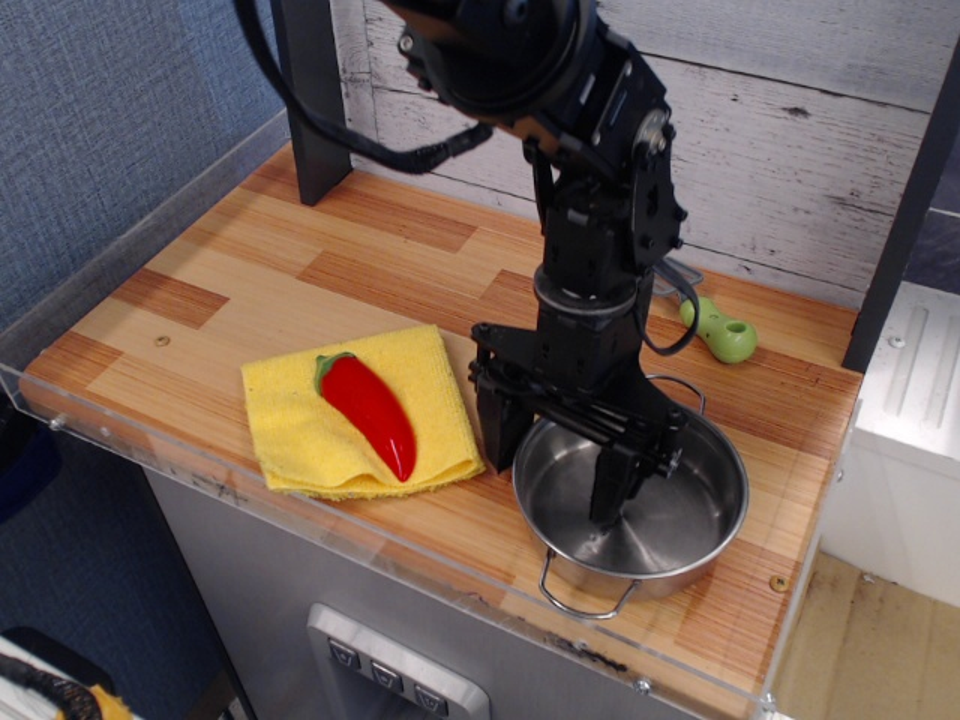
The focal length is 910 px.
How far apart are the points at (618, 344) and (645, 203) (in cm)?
7.4
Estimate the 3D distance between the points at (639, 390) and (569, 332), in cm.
4.1
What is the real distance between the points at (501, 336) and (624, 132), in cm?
13.0
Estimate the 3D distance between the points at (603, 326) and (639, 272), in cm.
2.6
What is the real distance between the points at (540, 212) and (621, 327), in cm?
5.9
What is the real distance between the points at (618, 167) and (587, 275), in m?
0.05
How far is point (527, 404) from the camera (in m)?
0.40
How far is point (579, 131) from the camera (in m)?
0.28
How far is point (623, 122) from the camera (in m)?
0.28
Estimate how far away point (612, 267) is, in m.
0.33
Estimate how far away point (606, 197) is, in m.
0.33
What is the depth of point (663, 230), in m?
0.34
